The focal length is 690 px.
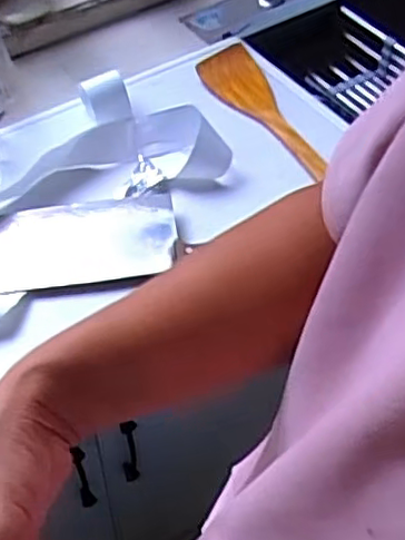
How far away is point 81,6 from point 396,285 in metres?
0.913

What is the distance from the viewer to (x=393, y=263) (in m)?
0.257

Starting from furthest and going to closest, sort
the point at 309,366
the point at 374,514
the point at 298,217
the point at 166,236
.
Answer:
the point at 166,236 > the point at 298,217 > the point at 309,366 > the point at 374,514

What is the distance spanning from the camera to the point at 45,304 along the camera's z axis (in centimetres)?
67.9

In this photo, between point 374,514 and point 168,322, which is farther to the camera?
point 168,322

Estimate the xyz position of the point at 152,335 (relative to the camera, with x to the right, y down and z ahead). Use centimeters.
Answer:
(-2.6, 3.4, 35.2)

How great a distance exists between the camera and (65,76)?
1.027 metres

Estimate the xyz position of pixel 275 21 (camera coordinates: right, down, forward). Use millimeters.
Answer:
(102, -361, 1073)

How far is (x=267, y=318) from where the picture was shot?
362 mm

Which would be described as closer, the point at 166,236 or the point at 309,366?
the point at 309,366

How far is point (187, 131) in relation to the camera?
836 mm

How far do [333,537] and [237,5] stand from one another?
3.260 feet

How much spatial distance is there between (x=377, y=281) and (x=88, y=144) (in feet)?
1.944

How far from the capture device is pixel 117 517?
113.0 cm

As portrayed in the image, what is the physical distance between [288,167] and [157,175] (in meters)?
0.149

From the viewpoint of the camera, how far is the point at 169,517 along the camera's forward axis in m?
1.157

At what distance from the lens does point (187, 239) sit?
736 mm

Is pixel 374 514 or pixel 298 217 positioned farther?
pixel 298 217

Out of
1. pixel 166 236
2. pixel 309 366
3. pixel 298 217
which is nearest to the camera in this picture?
pixel 309 366

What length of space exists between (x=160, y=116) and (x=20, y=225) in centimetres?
21.7

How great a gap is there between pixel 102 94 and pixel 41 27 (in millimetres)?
228

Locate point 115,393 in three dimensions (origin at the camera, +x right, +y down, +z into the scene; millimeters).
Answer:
(-45, 63, 345)

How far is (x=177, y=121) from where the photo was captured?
32.75 inches
